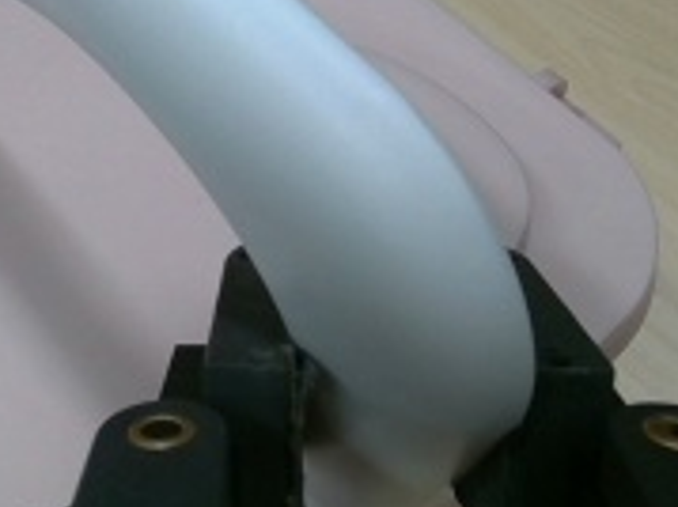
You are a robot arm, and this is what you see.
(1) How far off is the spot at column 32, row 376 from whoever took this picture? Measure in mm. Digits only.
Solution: 115
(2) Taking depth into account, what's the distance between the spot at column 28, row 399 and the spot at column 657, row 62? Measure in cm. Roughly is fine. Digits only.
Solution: 28
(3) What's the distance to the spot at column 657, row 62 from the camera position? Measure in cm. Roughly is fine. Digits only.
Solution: 32
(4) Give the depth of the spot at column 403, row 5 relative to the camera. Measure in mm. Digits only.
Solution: 164
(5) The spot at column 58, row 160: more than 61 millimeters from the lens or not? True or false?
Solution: True
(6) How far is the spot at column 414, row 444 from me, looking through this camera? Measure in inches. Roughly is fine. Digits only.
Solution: 3
